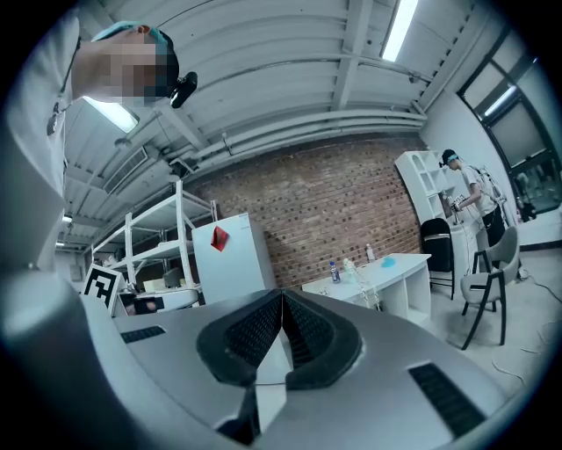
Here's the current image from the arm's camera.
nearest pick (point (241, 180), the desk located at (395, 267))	desk located at (395, 267)
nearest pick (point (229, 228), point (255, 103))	point (229, 228)
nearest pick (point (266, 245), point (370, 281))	point (370, 281)
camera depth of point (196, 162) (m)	1.55
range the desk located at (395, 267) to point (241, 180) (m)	1.97
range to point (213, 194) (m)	1.68
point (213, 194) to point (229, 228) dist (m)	1.02
